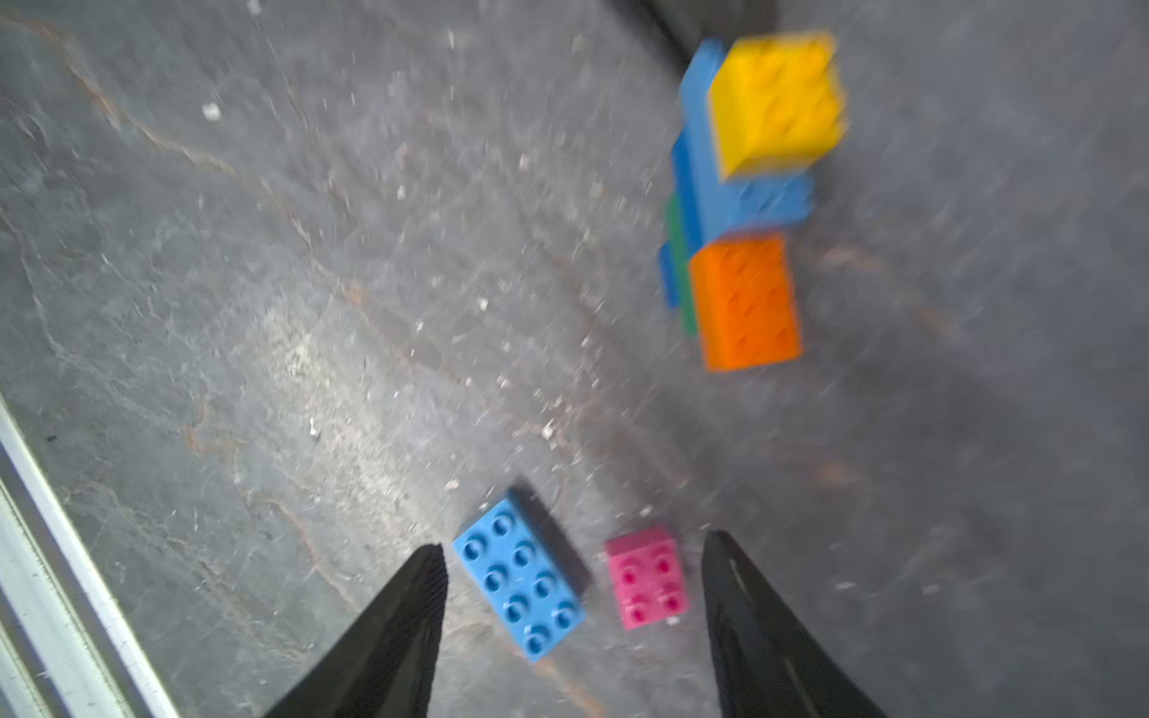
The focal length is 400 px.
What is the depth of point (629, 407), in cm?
21.3
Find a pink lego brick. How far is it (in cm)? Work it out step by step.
Pixel: (652, 596)
Opposite edges: (614, 585), (681, 569)
Size in the image = √((681 - 614)² + (585 - 569)²) = 69 px
True size ≈ 3.2 cm
Distance from the camera = focal length · true size / size in the image = 400 · 3.2 / 69 = 18.6 cm
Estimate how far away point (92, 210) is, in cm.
20.6
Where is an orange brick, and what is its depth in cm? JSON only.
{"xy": [739, 273], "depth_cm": 15.9}
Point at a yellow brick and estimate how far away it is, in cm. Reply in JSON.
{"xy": [775, 88], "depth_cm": 12.5}
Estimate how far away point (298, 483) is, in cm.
20.1
